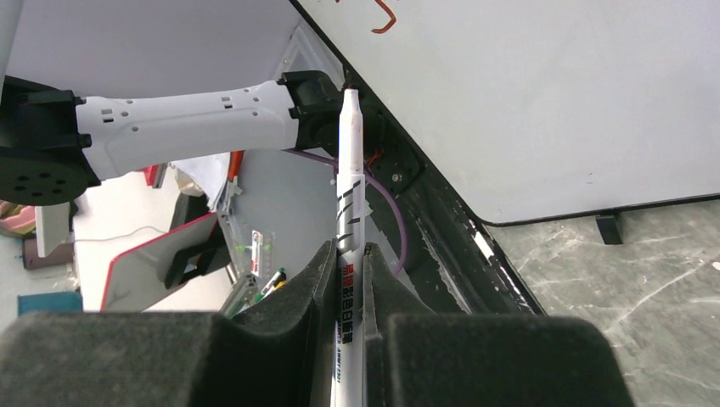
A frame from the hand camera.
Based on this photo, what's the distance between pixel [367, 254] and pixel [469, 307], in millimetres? Approximately 329mm.
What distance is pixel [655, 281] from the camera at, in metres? Somewhere near 0.294m.
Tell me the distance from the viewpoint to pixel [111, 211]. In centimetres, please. The depth is 259.8cm.
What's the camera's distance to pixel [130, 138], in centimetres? Roughly 32.7cm from the viewpoint.
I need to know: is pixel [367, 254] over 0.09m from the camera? yes
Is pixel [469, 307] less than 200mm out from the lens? no
